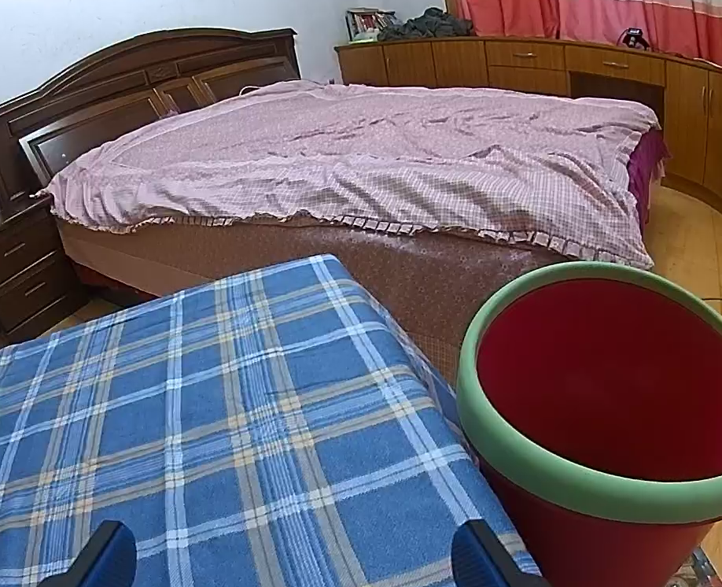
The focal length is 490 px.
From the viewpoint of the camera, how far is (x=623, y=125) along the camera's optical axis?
136.5 centimetres

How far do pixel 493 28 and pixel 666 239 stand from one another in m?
1.844

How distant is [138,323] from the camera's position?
1.503ft

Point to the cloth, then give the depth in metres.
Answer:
[251, 481], 0.263 metres

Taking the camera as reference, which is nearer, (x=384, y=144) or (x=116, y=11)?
(x=384, y=144)

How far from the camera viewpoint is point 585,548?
22.6 cm

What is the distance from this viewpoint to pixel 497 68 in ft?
9.190

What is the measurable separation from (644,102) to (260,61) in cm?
230.0

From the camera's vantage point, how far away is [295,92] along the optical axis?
100.48 inches

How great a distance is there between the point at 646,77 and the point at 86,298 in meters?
3.143

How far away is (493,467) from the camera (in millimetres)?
259

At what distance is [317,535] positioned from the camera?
0.227m

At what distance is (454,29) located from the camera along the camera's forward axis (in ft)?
9.487

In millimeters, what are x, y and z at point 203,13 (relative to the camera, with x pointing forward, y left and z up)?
(2440, 838, 1729)

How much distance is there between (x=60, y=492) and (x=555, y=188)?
77.9 cm

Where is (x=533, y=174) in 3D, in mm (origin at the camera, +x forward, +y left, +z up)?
(790, -300, 216)

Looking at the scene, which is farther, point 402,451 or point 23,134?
point 23,134

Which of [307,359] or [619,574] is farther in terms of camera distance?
[307,359]
